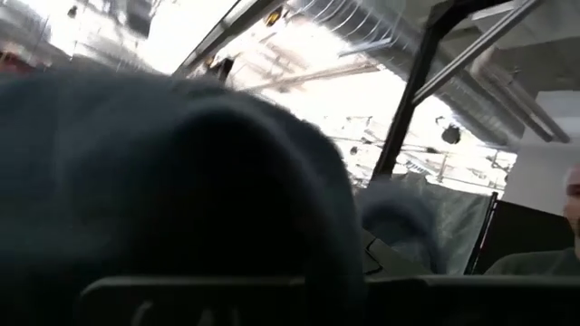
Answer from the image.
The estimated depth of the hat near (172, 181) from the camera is 7.2 cm.
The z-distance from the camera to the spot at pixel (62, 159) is 7.2 cm.
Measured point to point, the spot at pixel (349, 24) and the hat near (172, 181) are 248.3 cm apart.
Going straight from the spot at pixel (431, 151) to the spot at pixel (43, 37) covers 520.7 cm.
